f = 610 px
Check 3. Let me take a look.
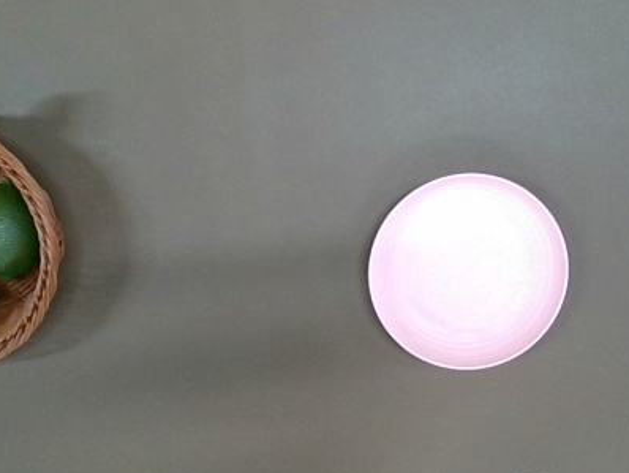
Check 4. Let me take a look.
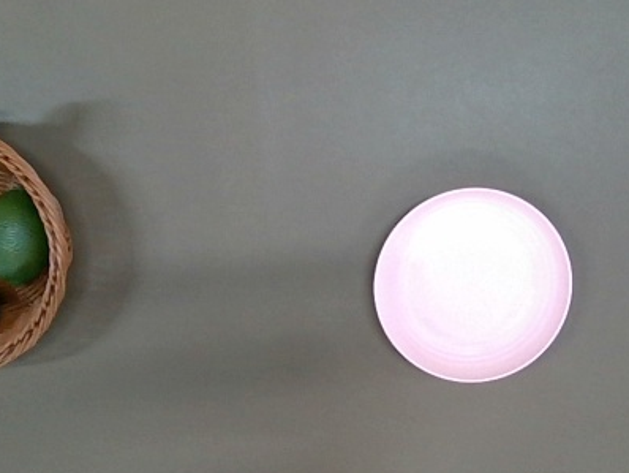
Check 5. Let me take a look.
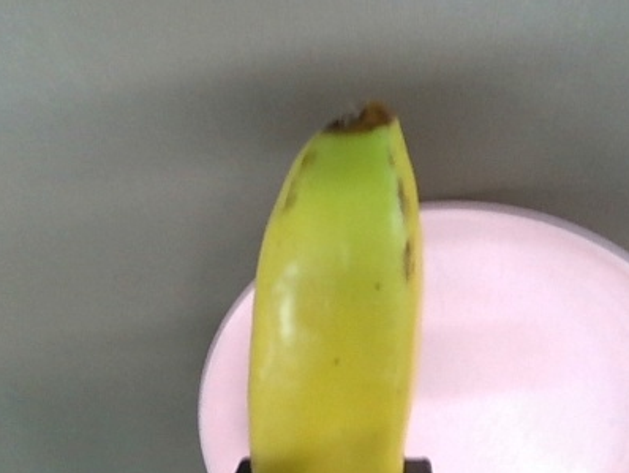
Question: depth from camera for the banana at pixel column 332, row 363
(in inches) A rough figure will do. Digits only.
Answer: 5

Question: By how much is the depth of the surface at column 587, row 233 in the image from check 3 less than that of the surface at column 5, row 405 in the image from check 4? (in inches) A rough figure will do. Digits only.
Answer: 4

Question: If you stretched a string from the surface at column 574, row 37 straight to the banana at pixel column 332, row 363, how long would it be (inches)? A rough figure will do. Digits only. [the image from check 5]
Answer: 6

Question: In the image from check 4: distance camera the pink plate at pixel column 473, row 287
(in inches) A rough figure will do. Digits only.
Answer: 24

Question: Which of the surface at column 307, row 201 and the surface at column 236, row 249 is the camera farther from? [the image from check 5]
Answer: surface at column 236, row 249

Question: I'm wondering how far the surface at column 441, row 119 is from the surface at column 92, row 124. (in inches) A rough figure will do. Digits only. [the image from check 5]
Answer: 5

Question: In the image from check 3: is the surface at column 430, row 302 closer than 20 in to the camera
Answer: Nope

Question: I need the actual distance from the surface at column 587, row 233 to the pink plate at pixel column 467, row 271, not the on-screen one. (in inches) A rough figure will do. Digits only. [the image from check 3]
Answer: 5

